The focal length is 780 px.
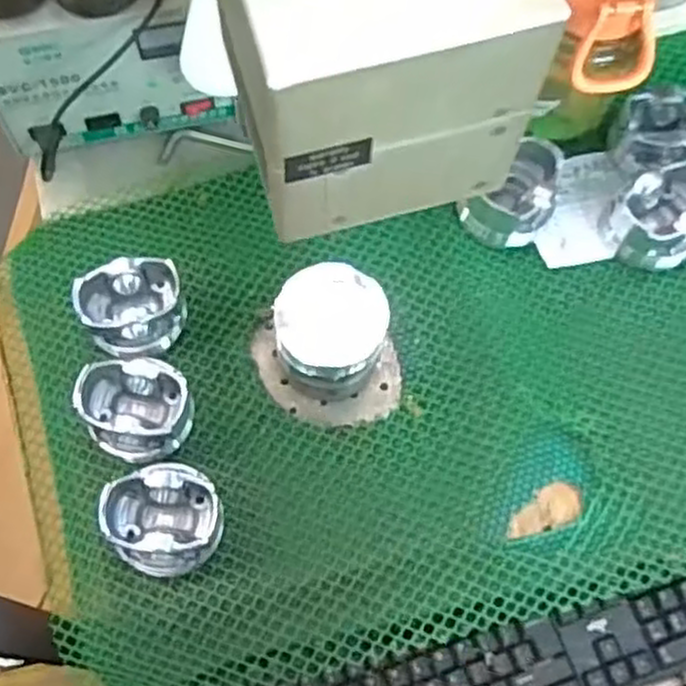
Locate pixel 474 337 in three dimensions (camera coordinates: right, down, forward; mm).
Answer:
(103, -3, 639)

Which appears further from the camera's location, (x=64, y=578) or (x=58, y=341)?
(x=58, y=341)

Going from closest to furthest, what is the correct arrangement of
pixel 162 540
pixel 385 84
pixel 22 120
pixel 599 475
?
pixel 385 84, pixel 162 540, pixel 599 475, pixel 22 120

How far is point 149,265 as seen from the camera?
2.012ft

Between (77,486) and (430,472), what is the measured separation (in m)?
0.27

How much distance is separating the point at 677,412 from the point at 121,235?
47.8 centimetres

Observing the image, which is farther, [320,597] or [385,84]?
[320,597]

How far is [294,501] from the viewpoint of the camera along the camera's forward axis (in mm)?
581

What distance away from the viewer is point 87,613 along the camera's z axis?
1.795 ft

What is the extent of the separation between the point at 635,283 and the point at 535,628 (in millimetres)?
291

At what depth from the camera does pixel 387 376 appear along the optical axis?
2.056ft

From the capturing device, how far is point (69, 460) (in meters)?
0.59

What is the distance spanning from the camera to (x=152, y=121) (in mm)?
705

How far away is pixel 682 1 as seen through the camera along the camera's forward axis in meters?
0.76

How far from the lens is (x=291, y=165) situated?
0.914 feet

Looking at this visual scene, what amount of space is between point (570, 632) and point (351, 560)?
0.20 m

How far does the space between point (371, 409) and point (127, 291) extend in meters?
0.22

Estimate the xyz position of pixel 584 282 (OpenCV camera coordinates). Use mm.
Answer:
(196, -48, 672)

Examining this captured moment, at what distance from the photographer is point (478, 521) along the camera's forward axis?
580mm

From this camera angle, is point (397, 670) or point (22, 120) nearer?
point (397, 670)

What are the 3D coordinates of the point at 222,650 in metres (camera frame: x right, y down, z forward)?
(-0.086, 0.220, 0.542)

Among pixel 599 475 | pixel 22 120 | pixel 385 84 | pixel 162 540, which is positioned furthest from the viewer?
pixel 22 120

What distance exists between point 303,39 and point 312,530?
1.309 ft
